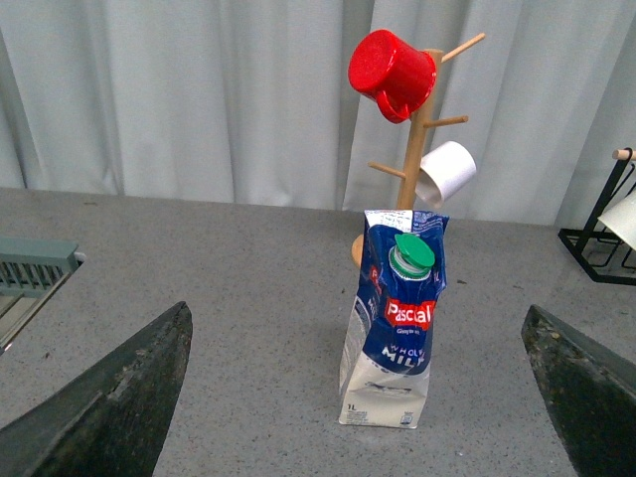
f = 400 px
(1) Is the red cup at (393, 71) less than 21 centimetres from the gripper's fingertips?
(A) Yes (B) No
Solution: B
